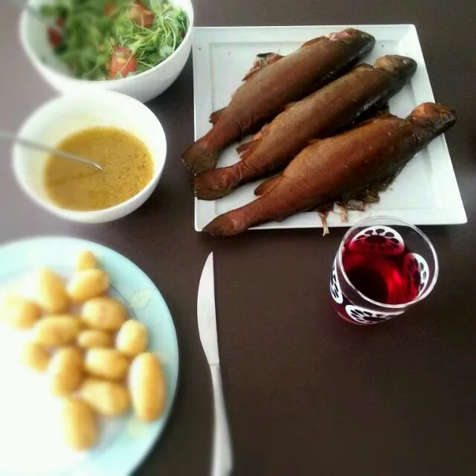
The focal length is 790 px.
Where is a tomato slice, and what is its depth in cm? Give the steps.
Position in the image: (122, 62)
Endpoints: (114, 78), (126, 47)
Size in pixels = √((126 − 114)² + (78 − 47)²) = 33 px
True size ≈ 3.3 cm
Distance = focal length × true size / size in pixels = 790 × 3.3 / 33 = 79.0 cm
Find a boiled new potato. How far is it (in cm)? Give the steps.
Position in the image: (147, 387)
Endpoints: (144, 352), (149, 421)
Size in pixels = √((149 − 144)² + (421 − 352)²) = 69 px
True size ≈ 5.7 cm
Distance = focal length × true size / size in pixels = 790 × 5.7 / 69 = 65.3 cm
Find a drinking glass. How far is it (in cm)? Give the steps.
Position in the image: (381, 270)
Endpoints: (338, 313), (422, 231)
Size in pixels = √((422 − 338)² + (313 − 231)²) = 117 px
True size ≈ 10.5 cm
Distance = focal length × true size / size in pixels = 790 × 10.5 / 117 = 70.9 cm
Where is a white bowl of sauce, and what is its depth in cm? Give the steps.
Position in the image: (97, 143)
Endpoints: (14, 171), (166, 143)
Size in pixels = √((166 − 14)² + (171 − 143)²) = 155 px
True size ≈ 14.7 cm
Distance = focal length × true size / size in pixels = 790 × 14.7 / 155 = 74.9 cm
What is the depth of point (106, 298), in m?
0.693
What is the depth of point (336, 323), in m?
0.728
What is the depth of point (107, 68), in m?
0.778
